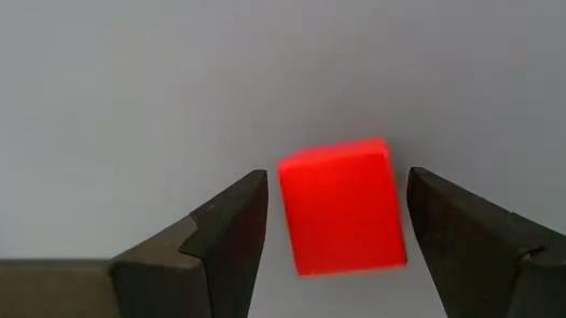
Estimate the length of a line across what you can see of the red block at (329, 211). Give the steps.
Physical size: about 2.8 cm
Edge pixels: (287, 219), (396, 201)
Size in pixels = sqrt((396 - 287)^2 + (219 - 201)^2) = 110 px
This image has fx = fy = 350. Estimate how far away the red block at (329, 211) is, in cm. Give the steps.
Distance from the camera = focal length * physical size / size in pixels = 350 * 2.8 / 110 = 8.9 cm
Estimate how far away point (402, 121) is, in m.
0.114
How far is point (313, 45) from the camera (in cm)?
11.6
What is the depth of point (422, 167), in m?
0.108
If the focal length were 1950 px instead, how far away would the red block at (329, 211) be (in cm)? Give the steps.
Distance from the camera = focal length * physical size / size in pixels = 1950 * 2.8 / 110 = 49.6 cm
